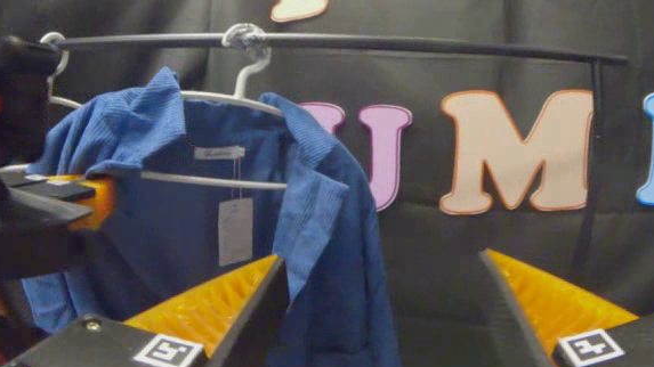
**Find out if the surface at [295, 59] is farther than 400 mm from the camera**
Yep.

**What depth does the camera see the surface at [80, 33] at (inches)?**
30.7 in.

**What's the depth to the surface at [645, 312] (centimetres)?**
61.0 cm.

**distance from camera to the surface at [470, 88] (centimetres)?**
72.1 cm.

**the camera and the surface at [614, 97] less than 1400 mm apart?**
Yep.

